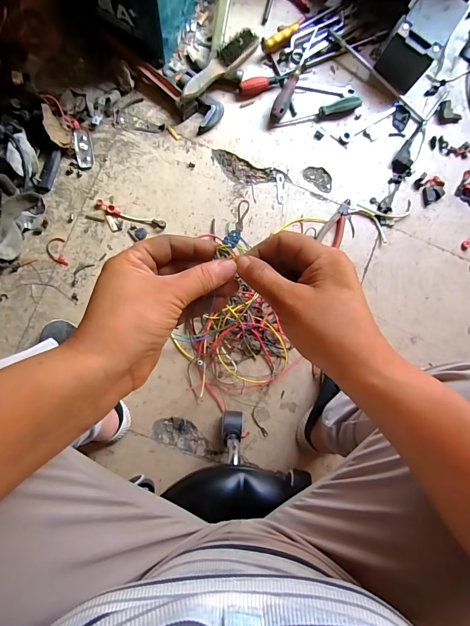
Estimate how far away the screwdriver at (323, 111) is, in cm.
72.7
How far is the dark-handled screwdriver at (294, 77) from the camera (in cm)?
72.5
